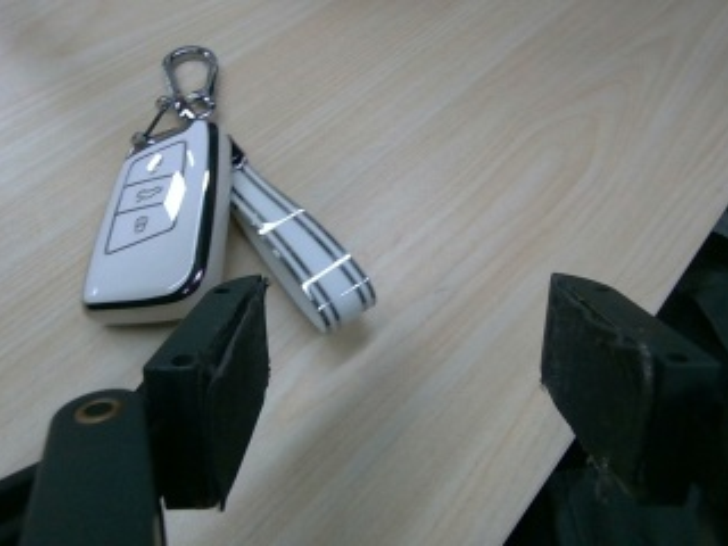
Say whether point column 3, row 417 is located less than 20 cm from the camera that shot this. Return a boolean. true
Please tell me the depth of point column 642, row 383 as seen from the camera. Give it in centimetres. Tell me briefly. Roughly 6.9 cm.
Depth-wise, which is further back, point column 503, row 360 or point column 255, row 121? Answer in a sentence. Point column 255, row 121 is the more distant one.
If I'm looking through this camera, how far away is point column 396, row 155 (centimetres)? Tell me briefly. Looks like 18.9 cm.
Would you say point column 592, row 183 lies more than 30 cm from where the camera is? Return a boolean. false
